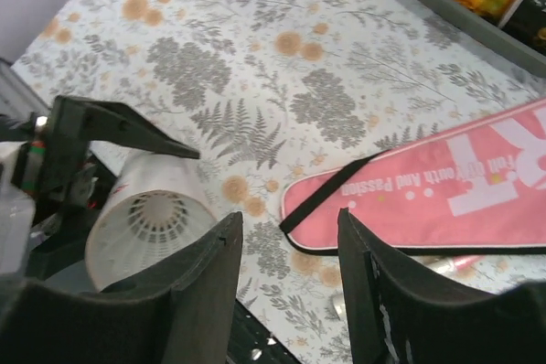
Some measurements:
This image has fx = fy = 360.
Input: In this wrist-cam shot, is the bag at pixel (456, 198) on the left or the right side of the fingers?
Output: right
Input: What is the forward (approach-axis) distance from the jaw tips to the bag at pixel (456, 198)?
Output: ~19.7 cm
